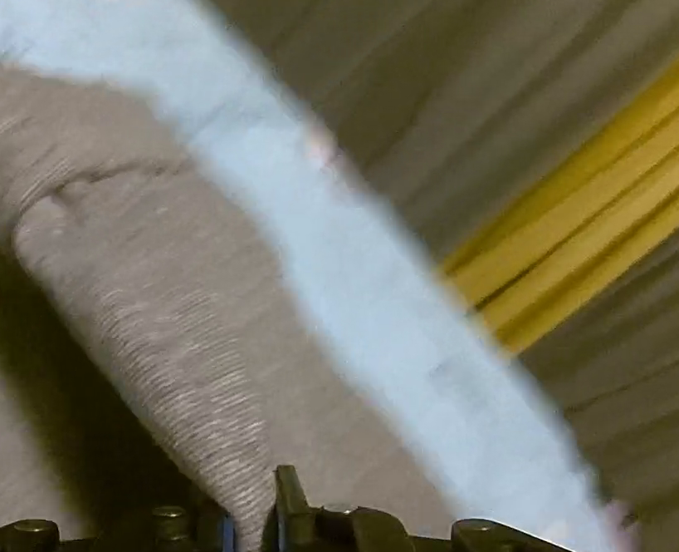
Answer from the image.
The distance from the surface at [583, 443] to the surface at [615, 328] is 0.297 metres.
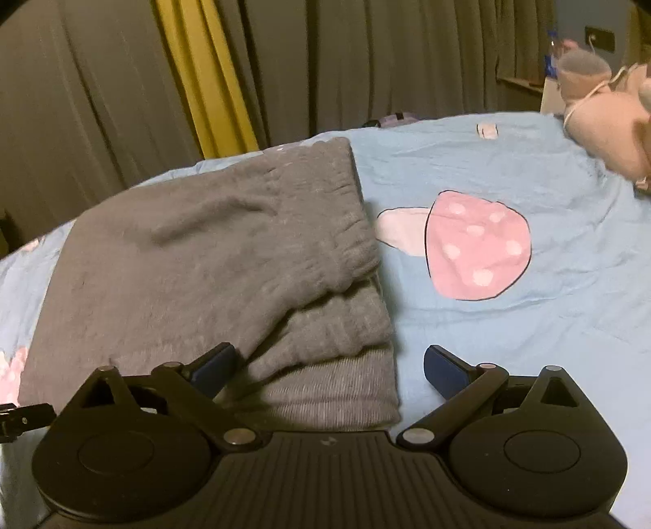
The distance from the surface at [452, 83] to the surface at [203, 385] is 1.404 metres.
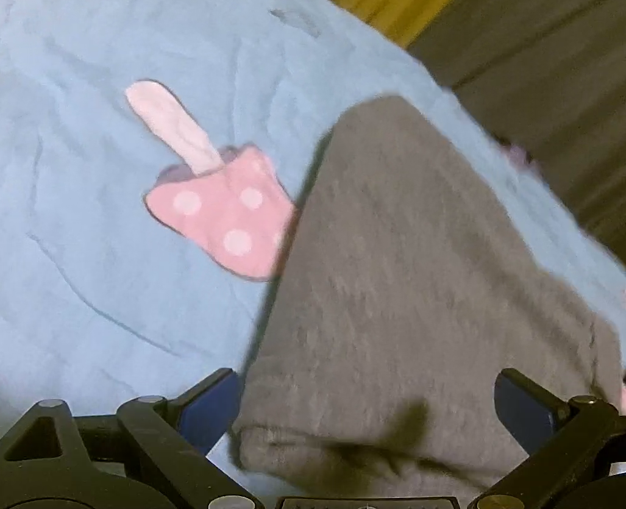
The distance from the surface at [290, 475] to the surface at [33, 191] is 0.175 metres.
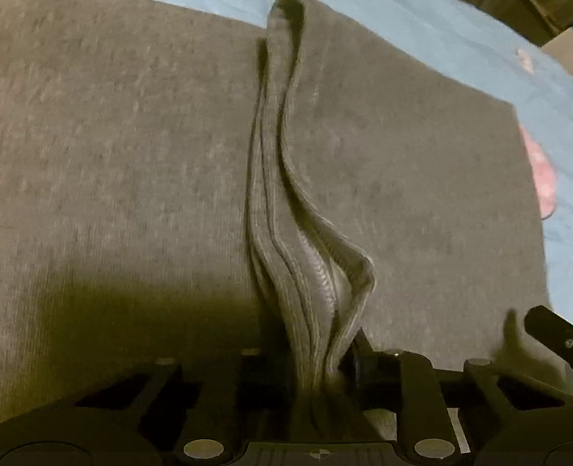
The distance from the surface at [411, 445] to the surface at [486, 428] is 0.021 metres.
